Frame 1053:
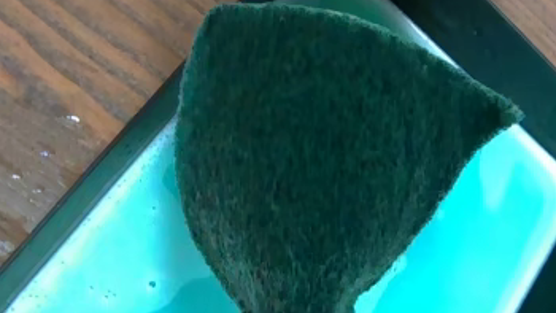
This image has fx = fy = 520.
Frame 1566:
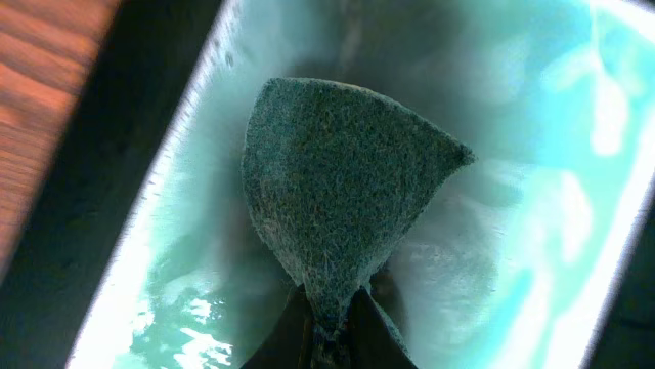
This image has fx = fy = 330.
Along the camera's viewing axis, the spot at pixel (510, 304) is 5 inches out.
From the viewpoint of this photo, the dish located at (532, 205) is 5 inches away.
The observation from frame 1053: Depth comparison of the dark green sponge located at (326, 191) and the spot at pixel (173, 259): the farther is the spot at pixel (173, 259).
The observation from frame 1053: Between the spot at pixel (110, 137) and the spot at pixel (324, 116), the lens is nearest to the spot at pixel (324, 116).
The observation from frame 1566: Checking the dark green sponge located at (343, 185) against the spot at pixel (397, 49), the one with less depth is the dark green sponge located at (343, 185).
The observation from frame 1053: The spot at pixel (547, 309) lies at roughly 9 inches from the camera.
